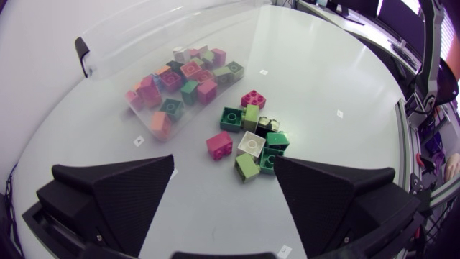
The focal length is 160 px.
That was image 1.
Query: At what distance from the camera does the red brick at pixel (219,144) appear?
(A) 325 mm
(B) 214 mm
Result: B
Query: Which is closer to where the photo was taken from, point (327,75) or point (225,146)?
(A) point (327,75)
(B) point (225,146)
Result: B
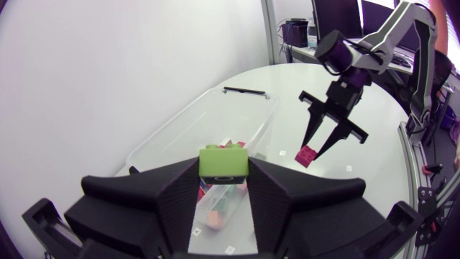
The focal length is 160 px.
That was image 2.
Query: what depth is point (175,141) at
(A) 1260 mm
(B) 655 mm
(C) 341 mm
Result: C
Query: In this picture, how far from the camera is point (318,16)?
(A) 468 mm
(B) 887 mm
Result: B
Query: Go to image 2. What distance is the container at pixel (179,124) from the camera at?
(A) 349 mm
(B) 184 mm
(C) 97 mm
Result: A
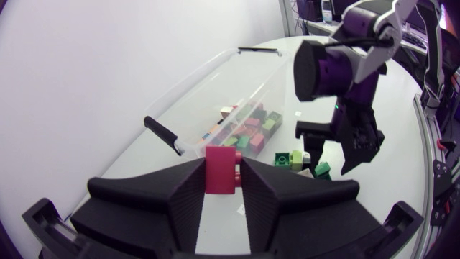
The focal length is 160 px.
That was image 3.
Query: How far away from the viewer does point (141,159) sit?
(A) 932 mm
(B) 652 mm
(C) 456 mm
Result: C
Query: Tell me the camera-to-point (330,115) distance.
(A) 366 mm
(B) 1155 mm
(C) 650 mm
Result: A
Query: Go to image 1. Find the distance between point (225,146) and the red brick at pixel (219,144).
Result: 9 mm
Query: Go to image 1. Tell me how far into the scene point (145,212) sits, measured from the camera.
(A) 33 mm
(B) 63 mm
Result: B
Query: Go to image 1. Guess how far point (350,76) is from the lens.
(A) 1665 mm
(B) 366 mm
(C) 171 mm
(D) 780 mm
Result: B
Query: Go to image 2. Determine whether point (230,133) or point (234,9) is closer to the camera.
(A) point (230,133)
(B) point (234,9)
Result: A
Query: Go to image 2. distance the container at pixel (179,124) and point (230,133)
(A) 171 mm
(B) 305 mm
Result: A
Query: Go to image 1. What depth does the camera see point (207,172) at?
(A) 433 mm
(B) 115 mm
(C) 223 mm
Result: C
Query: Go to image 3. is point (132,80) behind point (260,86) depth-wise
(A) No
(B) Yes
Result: B
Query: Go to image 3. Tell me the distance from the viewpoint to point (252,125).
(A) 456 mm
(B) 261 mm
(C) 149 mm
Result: B
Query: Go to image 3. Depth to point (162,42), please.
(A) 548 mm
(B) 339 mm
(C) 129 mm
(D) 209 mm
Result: A
